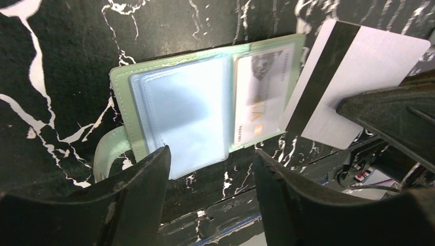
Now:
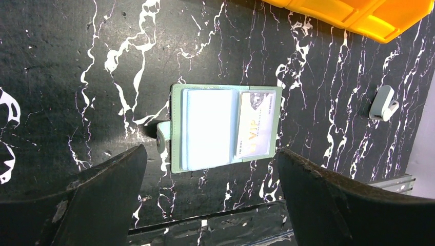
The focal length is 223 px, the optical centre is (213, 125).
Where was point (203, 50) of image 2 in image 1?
out of view
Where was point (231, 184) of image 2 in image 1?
[230, 172]
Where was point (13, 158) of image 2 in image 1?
out of view
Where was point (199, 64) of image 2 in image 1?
[153, 22]
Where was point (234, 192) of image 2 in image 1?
[235, 179]
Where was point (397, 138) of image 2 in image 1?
out of view
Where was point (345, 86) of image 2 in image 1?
[404, 8]
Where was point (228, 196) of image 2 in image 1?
[227, 184]
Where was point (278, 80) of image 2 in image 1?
[300, 21]
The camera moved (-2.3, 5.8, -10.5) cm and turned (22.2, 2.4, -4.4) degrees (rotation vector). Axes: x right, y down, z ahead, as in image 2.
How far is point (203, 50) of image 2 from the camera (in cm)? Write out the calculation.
Match in image 1: out of view, so can't triangulate
Estimated depth: about 25.0 cm
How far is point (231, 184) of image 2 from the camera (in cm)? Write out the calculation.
Match in image 1: (230, 172)
Lens distortion: small
With the camera's turn undone = (230, 172) rotated by (-22.2, -2.4, 4.4) degrees = (215, 277)
Parallax in y = 277 - 184 = 93 px
Pixels from centre = 277 - 125 = 152 px
Depth = (focal length * move down - pixels from centre * move ahead) / parallax = (223 * 5.8 - 152 * (-10.5)) / 93 = (1293.4 - (-1596)) / 93 = 2889.4 / 93 = 31.1 cm
